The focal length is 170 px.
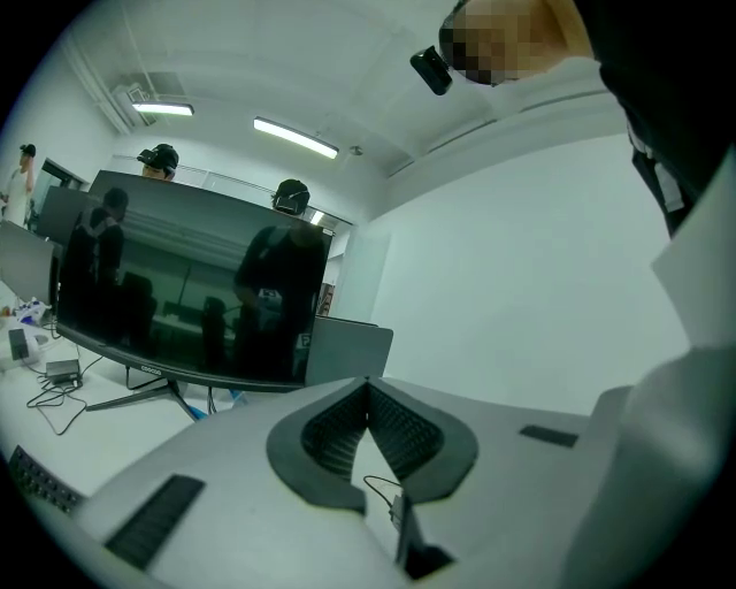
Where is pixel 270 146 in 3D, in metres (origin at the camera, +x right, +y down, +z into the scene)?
(-1.529, -2.334, 2.051)

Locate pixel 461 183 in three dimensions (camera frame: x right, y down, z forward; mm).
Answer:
(931, -1085, 1418)

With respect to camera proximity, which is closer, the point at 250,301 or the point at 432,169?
the point at 250,301

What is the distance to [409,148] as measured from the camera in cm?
212.0

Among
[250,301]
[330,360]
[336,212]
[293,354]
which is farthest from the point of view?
[336,212]

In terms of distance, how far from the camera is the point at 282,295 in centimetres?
32.1

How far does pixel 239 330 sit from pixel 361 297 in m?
2.354

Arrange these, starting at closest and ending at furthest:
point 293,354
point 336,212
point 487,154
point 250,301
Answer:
1. point 250,301
2. point 293,354
3. point 487,154
4. point 336,212

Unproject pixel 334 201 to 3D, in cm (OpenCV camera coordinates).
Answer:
(-55.7, -154.5, 270.0)

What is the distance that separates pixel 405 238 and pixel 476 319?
4.182 ft

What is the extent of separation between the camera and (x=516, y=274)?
3.122 ft

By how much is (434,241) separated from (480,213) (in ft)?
1.679

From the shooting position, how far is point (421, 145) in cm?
215.2

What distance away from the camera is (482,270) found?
1.177 m

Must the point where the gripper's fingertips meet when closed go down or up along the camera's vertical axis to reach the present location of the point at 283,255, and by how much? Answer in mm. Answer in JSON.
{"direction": "up", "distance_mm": 127}

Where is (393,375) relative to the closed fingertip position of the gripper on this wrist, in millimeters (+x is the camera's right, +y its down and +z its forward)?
(276, 824, 1623)

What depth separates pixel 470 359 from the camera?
1.126 meters

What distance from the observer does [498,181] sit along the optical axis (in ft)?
3.589

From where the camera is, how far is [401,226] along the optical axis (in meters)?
2.127

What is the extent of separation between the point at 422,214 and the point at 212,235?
2002mm

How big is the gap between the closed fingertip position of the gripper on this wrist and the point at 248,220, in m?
0.347

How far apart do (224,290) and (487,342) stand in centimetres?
140.0

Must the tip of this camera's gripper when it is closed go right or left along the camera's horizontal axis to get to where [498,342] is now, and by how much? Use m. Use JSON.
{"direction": "right", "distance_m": 0.879}

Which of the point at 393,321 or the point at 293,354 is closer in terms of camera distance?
the point at 293,354

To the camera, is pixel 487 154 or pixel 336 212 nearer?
pixel 487 154

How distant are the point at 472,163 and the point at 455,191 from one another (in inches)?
23.76

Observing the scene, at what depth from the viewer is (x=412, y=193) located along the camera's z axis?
242.2 cm
